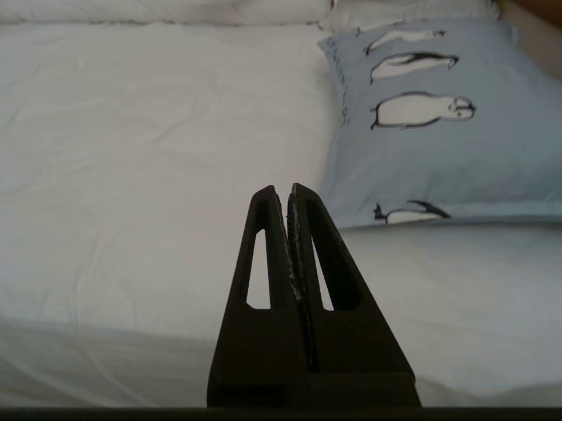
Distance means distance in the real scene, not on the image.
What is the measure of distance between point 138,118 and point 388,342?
68.4cm

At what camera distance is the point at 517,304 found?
1.396ft

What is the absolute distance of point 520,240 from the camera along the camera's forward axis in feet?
1.60

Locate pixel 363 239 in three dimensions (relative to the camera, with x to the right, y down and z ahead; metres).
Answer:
(0.101, 0.036, 0.477)

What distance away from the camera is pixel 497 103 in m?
0.46

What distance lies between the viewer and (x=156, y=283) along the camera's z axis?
43.0 cm

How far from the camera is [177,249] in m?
0.46

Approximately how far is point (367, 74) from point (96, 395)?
575mm

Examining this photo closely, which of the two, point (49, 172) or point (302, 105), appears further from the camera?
point (302, 105)

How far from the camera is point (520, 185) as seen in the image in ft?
1.41

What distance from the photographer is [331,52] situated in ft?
2.58

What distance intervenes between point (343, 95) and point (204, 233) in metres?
0.34

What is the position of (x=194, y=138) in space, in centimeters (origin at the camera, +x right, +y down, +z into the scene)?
(-14.9, -12.3, 63.6)

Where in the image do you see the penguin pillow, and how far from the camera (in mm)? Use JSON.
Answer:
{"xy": [463, 123], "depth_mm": 445}

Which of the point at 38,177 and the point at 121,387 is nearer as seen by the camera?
the point at 121,387

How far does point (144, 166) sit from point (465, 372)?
49.3 cm

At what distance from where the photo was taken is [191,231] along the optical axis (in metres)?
0.48
